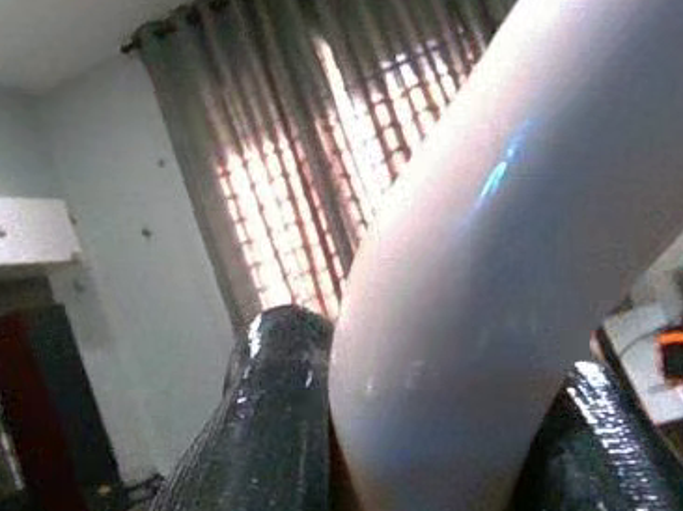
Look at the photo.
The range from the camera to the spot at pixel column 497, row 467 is 65 mm.
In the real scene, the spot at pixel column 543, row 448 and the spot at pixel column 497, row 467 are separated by 4 mm, point to point.
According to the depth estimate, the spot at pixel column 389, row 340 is 64 mm from the camera.
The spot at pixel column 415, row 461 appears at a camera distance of 65 mm.
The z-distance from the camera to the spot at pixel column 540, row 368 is 62 mm.
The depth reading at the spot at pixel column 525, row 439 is 65 mm.
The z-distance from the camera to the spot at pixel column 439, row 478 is 65 mm.
